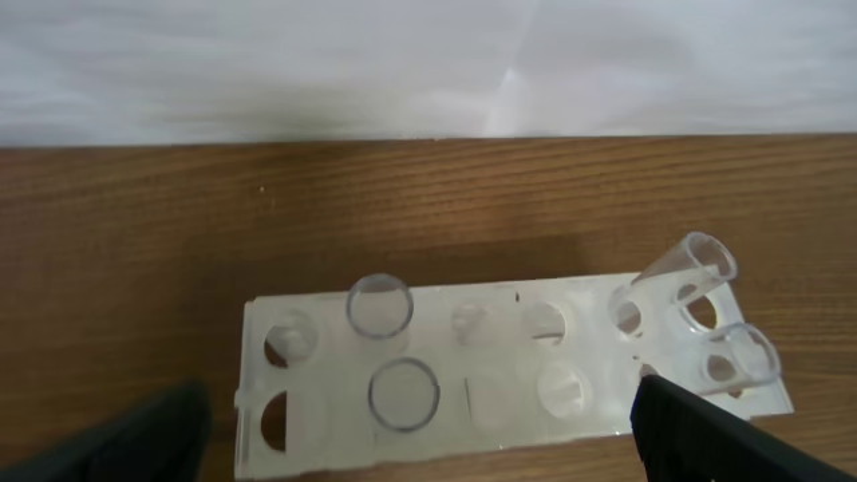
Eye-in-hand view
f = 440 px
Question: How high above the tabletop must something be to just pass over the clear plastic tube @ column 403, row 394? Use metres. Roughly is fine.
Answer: Its top is 0.09m up.

